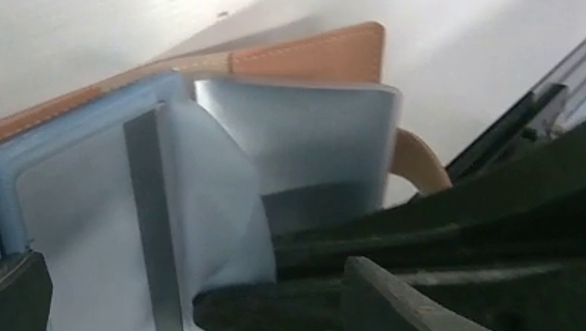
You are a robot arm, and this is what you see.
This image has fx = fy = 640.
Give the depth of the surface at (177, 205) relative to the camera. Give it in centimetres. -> That's 17.7 centimetres.
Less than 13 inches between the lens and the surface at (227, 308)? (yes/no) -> yes
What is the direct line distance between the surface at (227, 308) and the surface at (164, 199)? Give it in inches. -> approx 1.4 inches
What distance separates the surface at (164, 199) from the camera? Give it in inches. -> Around 7.2 inches.
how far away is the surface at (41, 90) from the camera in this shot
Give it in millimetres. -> 155 millimetres or so.
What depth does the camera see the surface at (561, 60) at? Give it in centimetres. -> Roughly 53.0 centimetres from the viewpoint.
